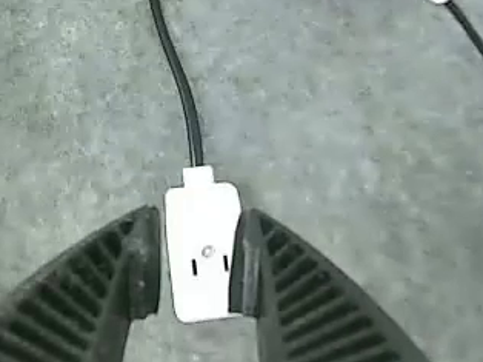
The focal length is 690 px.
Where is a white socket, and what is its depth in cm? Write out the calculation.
Pixel: (203, 276)
Edge pixels: (203, 167), (203, 321)
Apparent span = 321 - 167 = 154 px
Actual span ≈ 5.7 cm
Distance from the camera = focal length × actual span / apparent span = 690 × 5.7 / 154 = 25.5 cm
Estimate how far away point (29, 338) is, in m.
0.097
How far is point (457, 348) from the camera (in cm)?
29.2
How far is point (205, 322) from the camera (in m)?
0.276
